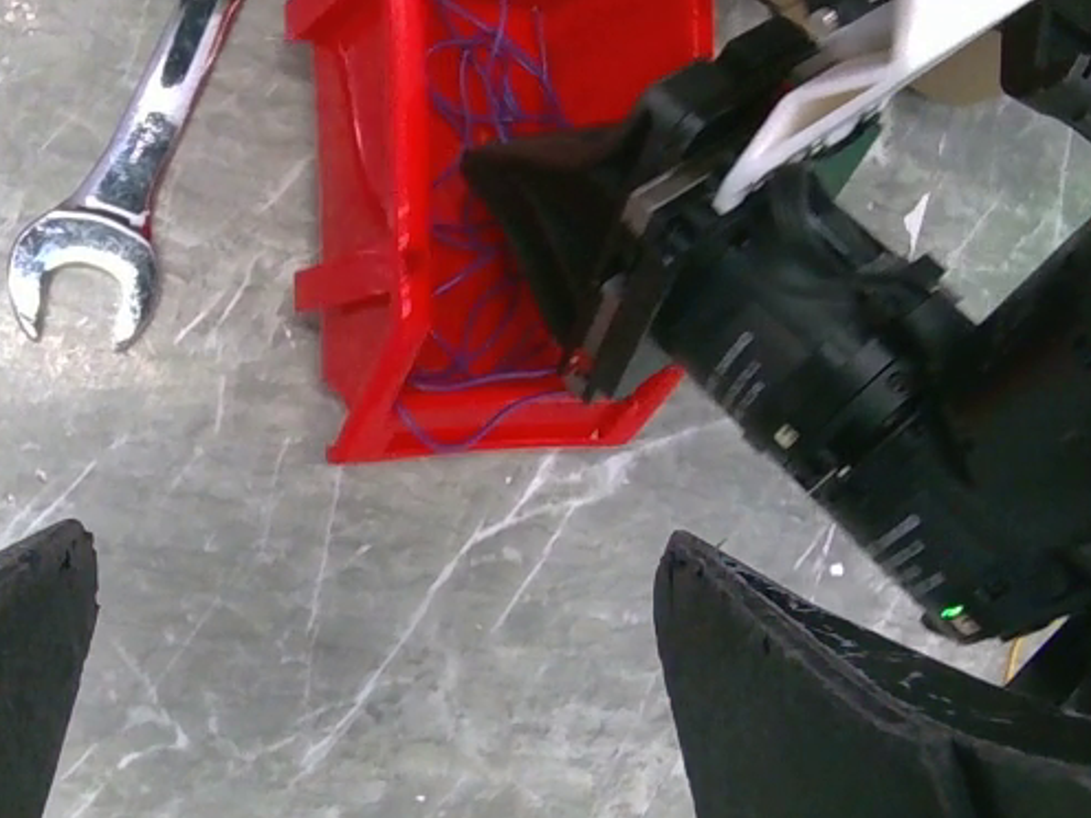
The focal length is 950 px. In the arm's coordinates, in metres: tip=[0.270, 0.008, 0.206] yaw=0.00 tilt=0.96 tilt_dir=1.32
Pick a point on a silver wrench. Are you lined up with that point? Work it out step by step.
Silver wrench: pixel (89, 234)
Where the gripper would land if lowered vertically: (212, 495)
Error right in the picture ~ -0.043 m
Error up in the picture ~ 0.087 m
Picture right, in the arm's axes = (cos(yaw), sin(yaw)) = (cos(0.00), sin(0.00)) = (1.000, 0.000)
Picture up, in the arm's axes = (-sin(yaw), cos(yaw)) = (0.000, 1.000)
Move = error right * picture right + error up * picture up = -0.043 * (1.000, 0.000) + 0.087 * (0.000, 1.000) = (-0.043, 0.087) m
Target = tip + move = (0.270, 0.008) + (-0.043, 0.087) = (0.227, 0.095) m
Distance to move = sqrt((-0.043)**2 + 0.087**2) = 0.097 m
Lined up (within 0.02 m)? 0.097 >= 0.02, so no
